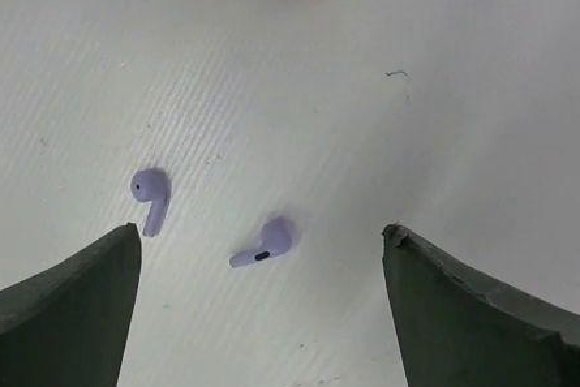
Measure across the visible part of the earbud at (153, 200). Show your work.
Real size ≈ 3.1 cm
Opposite edges: (145, 169), (161, 227)
Size in pixels = √((161 - 145)² + (227 - 169)²) = 60 px
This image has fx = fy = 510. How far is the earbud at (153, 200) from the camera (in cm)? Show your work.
Distance = focal length × real size / size in pixels = 510 × 3.1 / 60 = 26.4 cm
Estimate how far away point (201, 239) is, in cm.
25.0
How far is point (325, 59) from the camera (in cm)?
23.3
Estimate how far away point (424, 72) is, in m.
0.23
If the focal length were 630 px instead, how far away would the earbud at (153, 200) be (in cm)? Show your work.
Distance = focal length × real size / size in pixels = 630 × 3.1 / 60 = 32.5 cm
